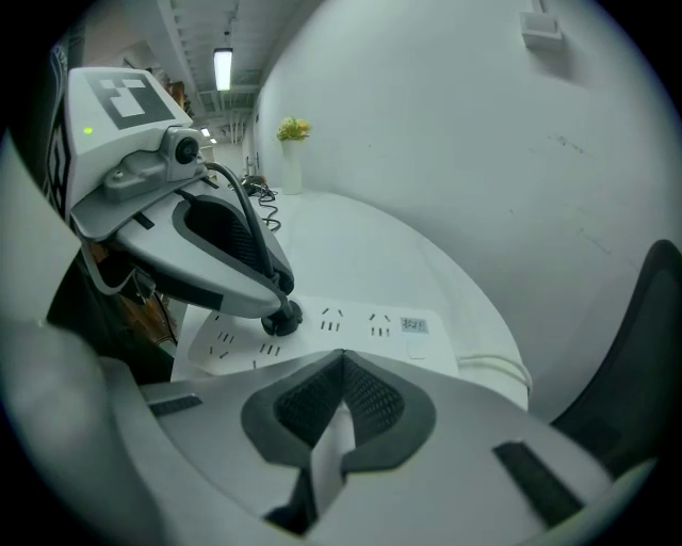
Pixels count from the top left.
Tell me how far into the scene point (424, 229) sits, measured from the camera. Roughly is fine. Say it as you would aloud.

Forty-six centimetres

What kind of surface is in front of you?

It is a smooth white tabletop with a curved edge, next to a plain white wall.

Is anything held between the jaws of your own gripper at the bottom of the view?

No object can be seen gripped between the jaws at the bottom of the view.

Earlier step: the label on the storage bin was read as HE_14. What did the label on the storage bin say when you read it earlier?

It said HE_14.

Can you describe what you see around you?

A white table stands against a white wall, with a white power strip on it and a vase of yellowish flowers toward the back. Another gripper with a black-and-white marker on top reaches in from the left, holding a black plug at the power strip. A dark chair back is on the right, and a ceiling light hangs in the background.

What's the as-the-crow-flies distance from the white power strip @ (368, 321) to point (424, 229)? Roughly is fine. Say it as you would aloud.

Forty-three centimetres

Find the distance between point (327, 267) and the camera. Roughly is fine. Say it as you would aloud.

Twenty-six centimetres

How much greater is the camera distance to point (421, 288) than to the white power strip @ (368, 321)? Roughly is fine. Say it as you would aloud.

Nine centimetres

